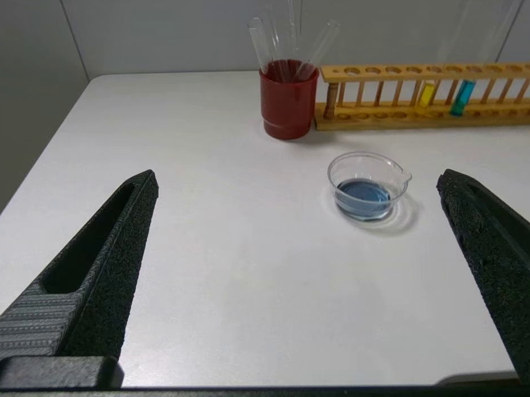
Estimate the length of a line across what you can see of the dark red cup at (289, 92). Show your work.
True size ≈ 11.1 cm
Edge pixels: (289, 59), (289, 139)
Size in the image = 139 − 59 = 80 px
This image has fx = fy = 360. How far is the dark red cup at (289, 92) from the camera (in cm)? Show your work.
Depth = focal length × true size ÷ size in the image = 360 × 11.1 ÷ 80 = 50.0 cm
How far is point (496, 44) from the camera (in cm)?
68.1
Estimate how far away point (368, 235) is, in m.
0.39
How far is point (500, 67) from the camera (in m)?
0.50
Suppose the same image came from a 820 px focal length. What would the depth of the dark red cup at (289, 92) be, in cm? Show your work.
Depth = focal length × true size ÷ size in the image = 820 × 11.1 ÷ 80 = 113.8 cm
